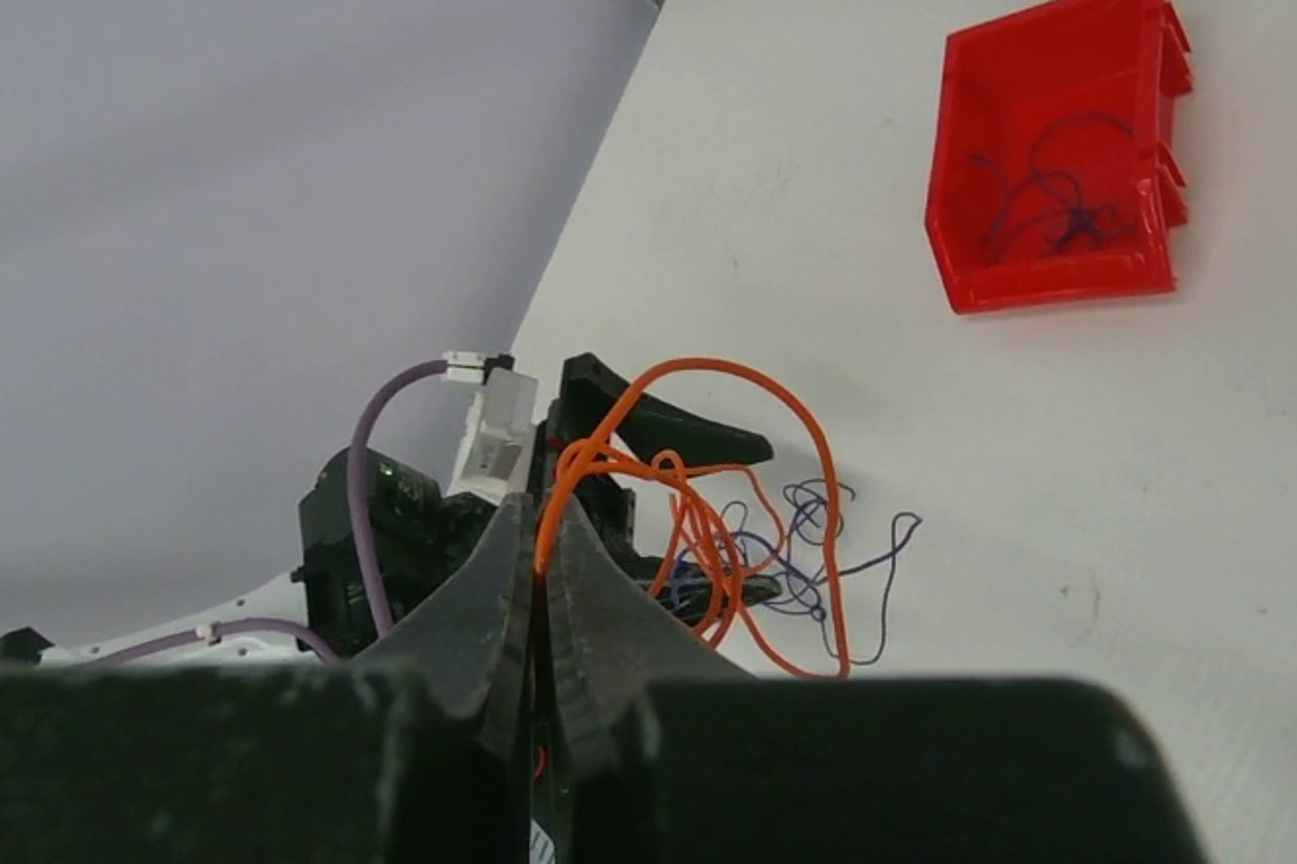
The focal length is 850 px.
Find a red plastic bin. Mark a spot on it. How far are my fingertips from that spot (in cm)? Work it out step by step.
Where the fingertips would meet: pixel (542, 501), depth ≈ 14.9 cm
Red plastic bin: pixel (1055, 203), depth ≈ 54.4 cm
Forward = object depth - fingertip depth = 54.4 - 14.9 = 39.5 cm
Right of the fingertips ≈ 32.7 cm
Down from the fingertips ≈ -14.4 cm
Distance = √(forward² + right² + down²) = √(39.5² + 32.7² + (-14.4)²) = 53.3 cm
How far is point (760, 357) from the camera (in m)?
0.682
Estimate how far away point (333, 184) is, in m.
0.825
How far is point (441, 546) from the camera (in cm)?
45.9
